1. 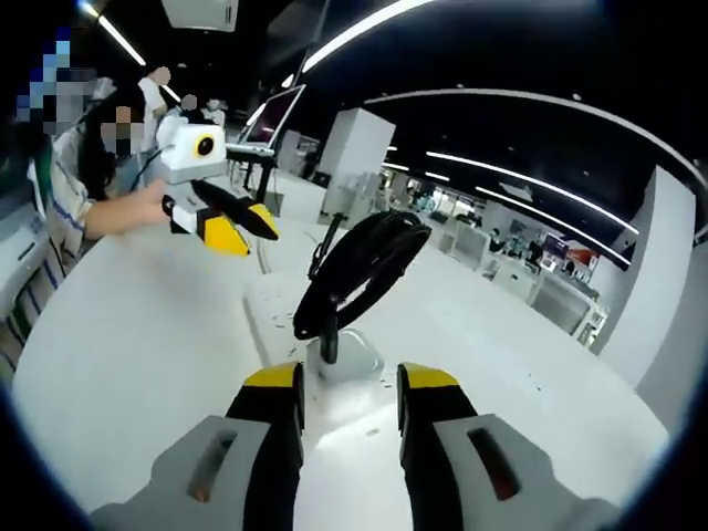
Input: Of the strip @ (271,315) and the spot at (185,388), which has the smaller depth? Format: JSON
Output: {"answer": "spot at (185,388)"}
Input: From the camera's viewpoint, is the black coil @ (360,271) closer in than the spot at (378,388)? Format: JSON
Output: {"answer": true}
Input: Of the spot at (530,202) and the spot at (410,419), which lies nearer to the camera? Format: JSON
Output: {"answer": "spot at (410,419)"}
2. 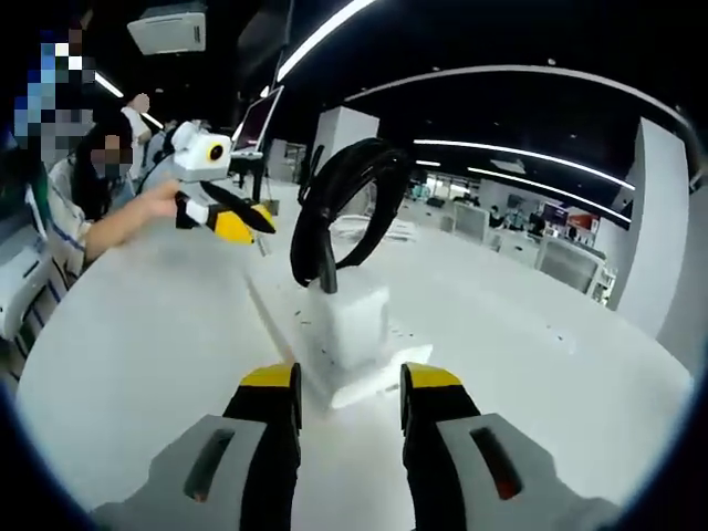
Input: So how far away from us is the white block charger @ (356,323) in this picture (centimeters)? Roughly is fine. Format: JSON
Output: {"answer_cm": 11}
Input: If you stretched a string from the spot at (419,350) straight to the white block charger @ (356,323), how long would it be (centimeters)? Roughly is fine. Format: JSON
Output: {"answer_cm": 7}
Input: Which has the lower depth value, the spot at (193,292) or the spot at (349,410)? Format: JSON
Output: {"answer": "spot at (349,410)"}
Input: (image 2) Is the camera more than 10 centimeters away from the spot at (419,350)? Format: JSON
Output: {"answer": true}
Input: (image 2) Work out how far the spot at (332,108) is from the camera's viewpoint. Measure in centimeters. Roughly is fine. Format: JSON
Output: {"answer_cm": 382}
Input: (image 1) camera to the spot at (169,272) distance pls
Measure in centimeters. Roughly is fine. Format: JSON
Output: {"answer_cm": 22}
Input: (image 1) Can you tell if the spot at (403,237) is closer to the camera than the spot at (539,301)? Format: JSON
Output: {"answer": true}
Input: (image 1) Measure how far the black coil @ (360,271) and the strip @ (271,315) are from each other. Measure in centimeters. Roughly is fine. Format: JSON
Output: {"answer_cm": 15}
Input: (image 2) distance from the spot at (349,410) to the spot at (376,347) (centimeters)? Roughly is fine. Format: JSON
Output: {"answer_cm": 5}
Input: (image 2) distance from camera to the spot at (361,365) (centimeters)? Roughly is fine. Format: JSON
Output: {"answer_cm": 13}
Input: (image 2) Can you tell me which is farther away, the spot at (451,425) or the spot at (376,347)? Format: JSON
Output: {"answer": "spot at (376,347)"}
